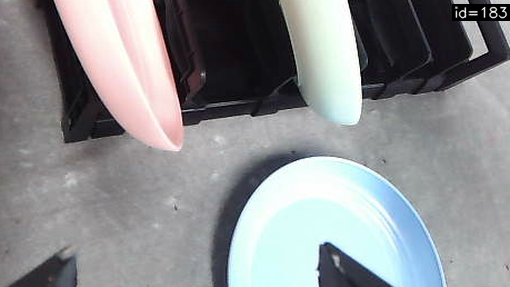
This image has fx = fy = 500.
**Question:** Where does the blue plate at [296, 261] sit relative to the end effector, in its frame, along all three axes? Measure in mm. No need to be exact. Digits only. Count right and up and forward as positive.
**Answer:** +75, -157, +232

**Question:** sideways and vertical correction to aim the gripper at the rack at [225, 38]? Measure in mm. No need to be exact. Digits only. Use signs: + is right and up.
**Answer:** +21, +2

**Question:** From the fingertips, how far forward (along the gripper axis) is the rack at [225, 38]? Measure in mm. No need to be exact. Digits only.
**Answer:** 322

